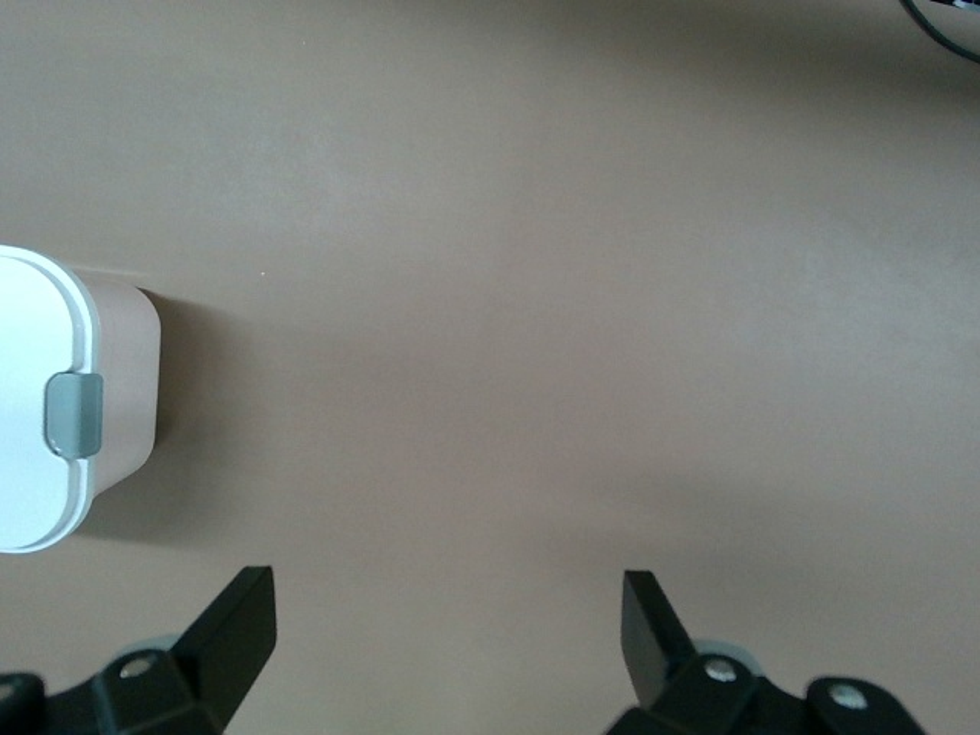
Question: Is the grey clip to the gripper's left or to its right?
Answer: Left

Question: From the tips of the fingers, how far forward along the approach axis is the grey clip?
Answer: Approx. 285 mm

